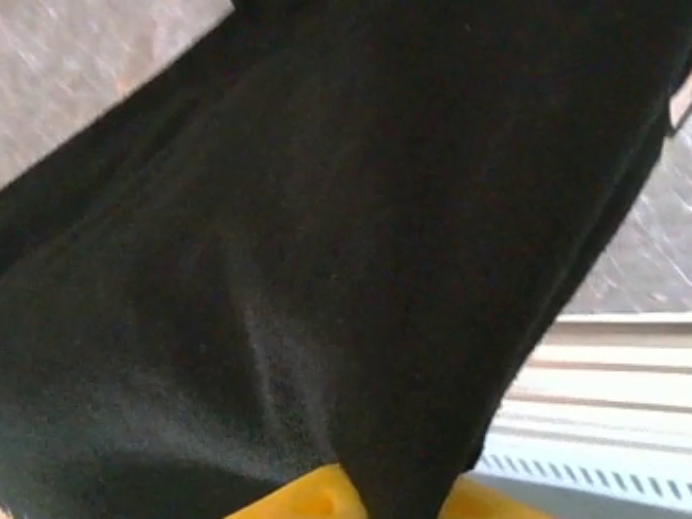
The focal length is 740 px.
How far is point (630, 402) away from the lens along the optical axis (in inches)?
15.02

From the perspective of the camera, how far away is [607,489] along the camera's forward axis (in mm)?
452

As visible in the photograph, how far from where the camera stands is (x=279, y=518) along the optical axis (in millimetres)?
78

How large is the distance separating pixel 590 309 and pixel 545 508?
22.4 centimetres

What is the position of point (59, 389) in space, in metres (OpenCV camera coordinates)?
(-0.070, 0.031, 0.187)

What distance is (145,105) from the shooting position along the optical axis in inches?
10.63

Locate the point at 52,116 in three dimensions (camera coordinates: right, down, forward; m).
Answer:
(-0.197, -0.097, 0.507)

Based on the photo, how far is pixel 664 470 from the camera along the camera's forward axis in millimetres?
407

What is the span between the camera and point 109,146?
260 millimetres

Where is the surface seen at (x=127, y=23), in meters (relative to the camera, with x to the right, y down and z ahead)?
(-0.114, -0.124, 0.390)

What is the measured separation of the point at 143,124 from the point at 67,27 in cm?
20.0

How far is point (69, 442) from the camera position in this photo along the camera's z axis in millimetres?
191

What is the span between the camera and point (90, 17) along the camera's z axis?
0.405 meters

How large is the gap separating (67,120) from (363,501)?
1.550 ft

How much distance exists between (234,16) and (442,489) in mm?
256

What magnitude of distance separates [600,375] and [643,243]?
10.3 centimetres

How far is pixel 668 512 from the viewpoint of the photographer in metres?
0.434
